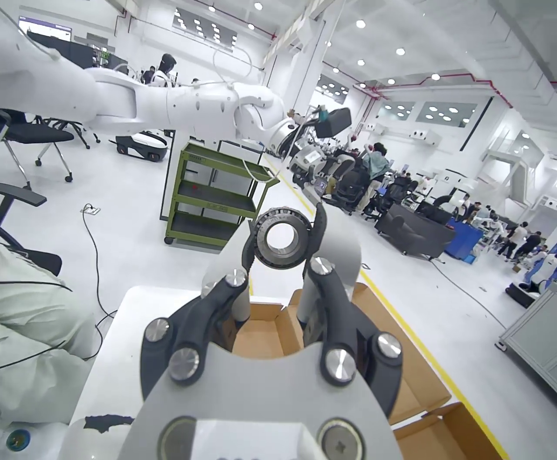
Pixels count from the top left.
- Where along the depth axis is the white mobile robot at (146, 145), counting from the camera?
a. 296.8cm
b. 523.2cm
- a.
